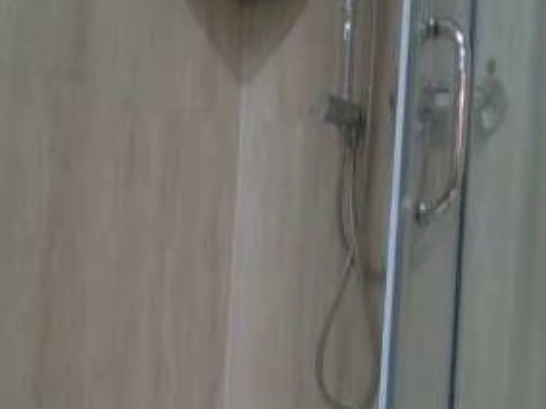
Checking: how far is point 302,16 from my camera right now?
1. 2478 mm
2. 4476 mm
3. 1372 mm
3
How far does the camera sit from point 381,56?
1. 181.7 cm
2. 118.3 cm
2
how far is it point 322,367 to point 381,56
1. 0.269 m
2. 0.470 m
2
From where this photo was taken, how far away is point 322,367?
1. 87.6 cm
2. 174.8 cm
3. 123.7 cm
3
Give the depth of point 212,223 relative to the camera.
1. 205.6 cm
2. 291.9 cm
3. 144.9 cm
3
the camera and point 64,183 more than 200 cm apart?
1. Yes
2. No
2
